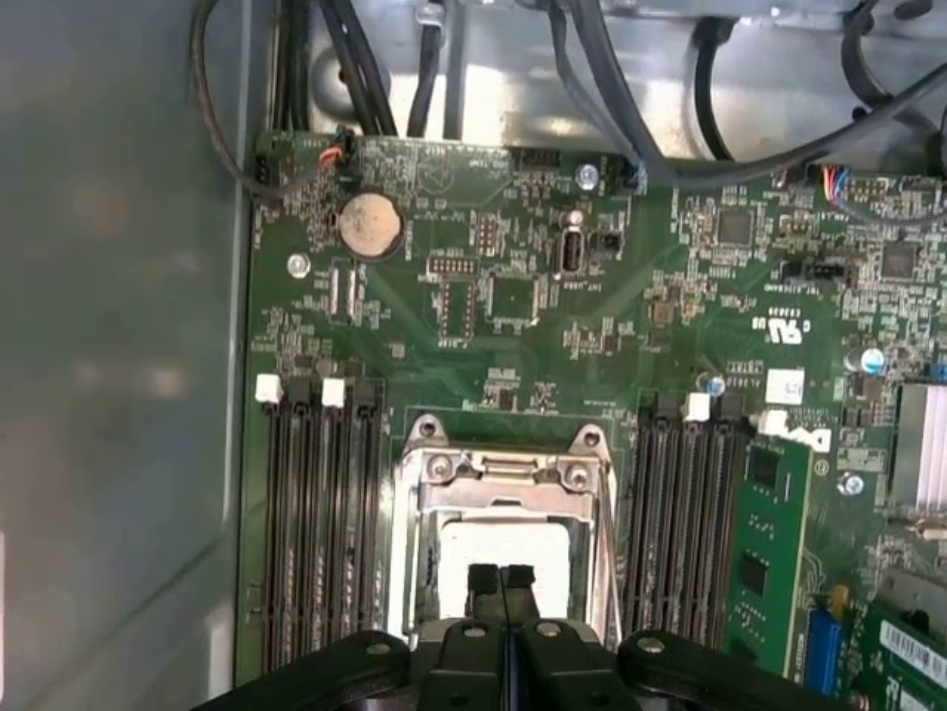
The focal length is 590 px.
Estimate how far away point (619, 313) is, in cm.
19.9
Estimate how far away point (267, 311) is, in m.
0.20
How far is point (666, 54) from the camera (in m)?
0.21
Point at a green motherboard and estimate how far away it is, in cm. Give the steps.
Position in the image: (527, 295)
Edge pixels: (246, 407), (895, 427)
Size in pixels = √((895 - 246)² + (427 - 407)²) = 649 px
Real size ≈ 22.4 cm
Depth = focal length × real size / size in pixels = 590 × 22.4 / 649 = 20.4 cm
